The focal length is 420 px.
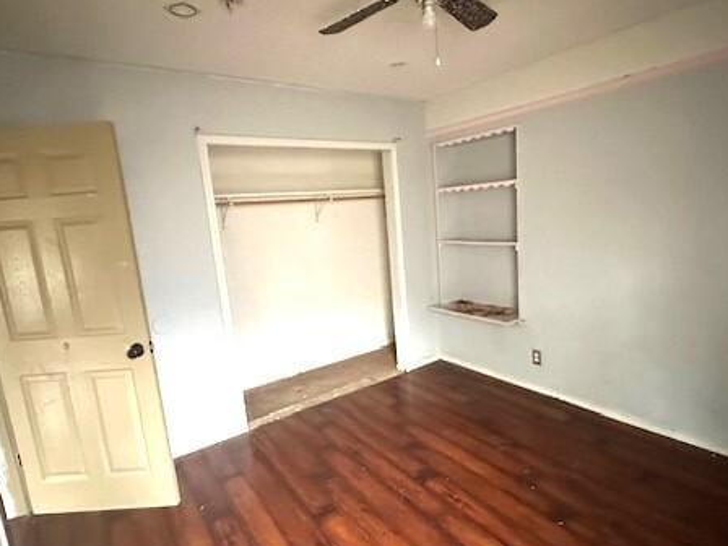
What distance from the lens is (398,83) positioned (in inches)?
125

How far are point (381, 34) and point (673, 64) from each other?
157cm

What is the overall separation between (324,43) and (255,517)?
99.9 inches

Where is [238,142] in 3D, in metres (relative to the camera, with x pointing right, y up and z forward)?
(-0.83, 0.87, 2.88)

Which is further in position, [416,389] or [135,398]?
[416,389]

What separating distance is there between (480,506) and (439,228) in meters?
2.41

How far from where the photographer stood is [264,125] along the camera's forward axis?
2.96 metres

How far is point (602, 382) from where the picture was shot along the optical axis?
9.13 ft

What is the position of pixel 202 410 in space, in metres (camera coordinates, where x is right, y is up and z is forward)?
(-1.09, -0.94, 2.88)

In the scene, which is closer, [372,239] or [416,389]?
[416,389]

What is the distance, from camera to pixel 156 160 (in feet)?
8.63

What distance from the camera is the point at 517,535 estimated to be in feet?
6.08

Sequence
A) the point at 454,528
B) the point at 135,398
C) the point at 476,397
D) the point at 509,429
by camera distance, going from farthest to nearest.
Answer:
the point at 476,397
the point at 509,429
the point at 135,398
the point at 454,528

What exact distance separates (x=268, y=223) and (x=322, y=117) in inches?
42.2

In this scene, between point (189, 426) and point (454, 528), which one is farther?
point (189, 426)

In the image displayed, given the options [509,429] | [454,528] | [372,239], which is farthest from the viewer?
[372,239]

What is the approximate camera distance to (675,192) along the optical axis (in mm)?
2289

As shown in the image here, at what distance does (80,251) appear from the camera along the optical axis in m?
2.17

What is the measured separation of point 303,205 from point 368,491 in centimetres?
253

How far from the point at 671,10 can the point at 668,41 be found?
0.46ft

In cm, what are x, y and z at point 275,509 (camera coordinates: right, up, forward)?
(-46, -125, 221)

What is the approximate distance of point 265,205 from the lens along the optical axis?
12.3ft

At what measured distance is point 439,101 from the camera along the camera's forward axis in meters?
3.61
